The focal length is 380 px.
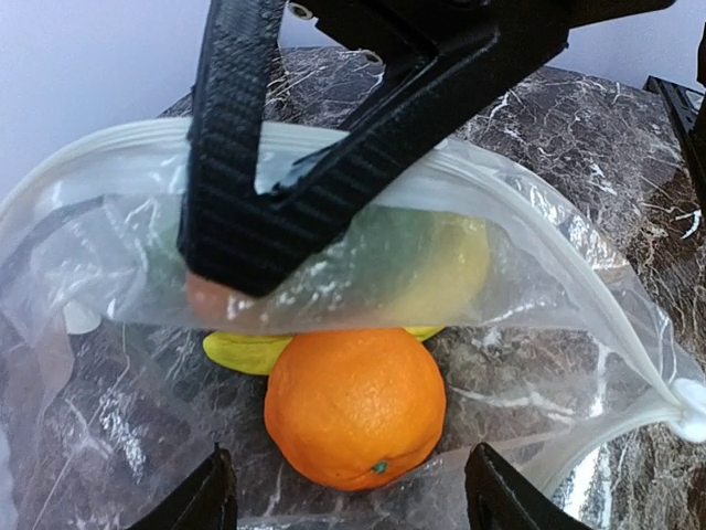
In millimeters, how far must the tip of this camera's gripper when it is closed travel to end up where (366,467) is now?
34

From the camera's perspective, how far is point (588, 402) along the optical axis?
16.4cm

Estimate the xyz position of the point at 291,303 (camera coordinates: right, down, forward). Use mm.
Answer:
(-10, 7, 70)

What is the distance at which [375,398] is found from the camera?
122mm

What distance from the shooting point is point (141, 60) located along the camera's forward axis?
0.485 metres

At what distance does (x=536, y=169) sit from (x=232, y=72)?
308 millimetres

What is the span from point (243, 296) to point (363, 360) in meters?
0.077

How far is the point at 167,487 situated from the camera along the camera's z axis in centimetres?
17.1

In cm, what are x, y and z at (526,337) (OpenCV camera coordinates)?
(10.5, 4.1, 19.8)

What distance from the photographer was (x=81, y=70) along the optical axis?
403mm

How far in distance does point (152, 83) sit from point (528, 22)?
0.637m

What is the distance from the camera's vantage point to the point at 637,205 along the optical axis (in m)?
0.244

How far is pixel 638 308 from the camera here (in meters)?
0.186

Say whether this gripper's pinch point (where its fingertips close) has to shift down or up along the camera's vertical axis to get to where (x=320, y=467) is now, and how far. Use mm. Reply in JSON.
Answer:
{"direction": "down", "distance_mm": 18}

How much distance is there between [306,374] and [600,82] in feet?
1.747

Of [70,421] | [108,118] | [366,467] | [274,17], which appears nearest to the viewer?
[274,17]

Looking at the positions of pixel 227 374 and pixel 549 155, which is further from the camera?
pixel 549 155

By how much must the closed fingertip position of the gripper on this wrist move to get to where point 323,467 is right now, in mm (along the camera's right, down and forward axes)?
(-10, 18, 30)

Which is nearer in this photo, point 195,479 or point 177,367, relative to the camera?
point 195,479

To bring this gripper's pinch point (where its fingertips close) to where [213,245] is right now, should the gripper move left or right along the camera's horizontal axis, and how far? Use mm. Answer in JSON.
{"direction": "left", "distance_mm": 22}

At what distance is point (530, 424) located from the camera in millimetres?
165

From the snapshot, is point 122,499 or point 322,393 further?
point 122,499

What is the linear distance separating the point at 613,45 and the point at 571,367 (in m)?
0.530

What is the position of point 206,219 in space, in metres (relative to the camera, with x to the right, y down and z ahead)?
(-0.020, -0.007, 0.053)

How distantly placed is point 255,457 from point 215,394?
0.047 metres

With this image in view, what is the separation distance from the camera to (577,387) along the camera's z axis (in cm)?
17.1

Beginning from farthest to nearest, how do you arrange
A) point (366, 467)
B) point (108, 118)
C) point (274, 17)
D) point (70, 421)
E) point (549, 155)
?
point (108, 118) > point (549, 155) > point (70, 421) > point (366, 467) > point (274, 17)
